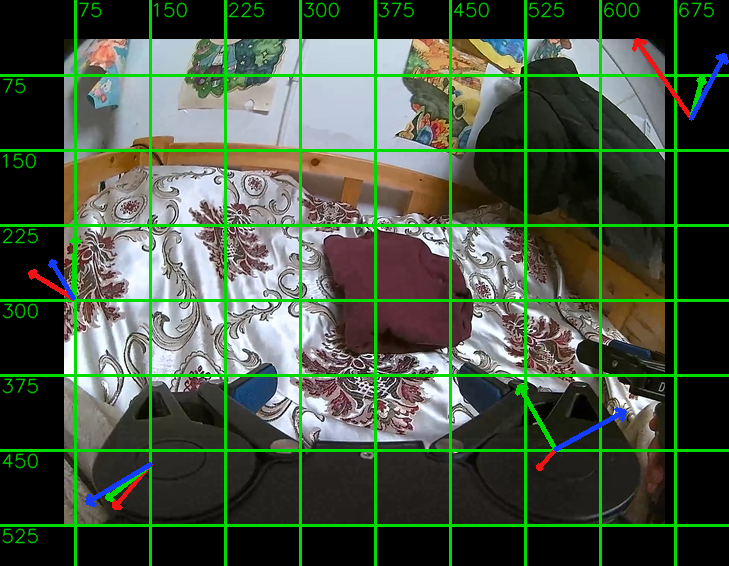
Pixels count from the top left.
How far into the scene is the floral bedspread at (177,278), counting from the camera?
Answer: 0.300 metres
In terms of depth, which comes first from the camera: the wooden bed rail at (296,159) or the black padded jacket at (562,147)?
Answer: the black padded jacket
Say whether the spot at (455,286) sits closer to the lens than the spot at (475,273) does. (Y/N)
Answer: Y
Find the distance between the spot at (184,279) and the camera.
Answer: 0.305 metres
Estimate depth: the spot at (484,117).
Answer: 0.708 metres
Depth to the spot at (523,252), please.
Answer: 0.628 metres
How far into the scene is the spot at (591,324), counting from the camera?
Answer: 0.432 metres
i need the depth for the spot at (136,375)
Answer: 0.182 metres
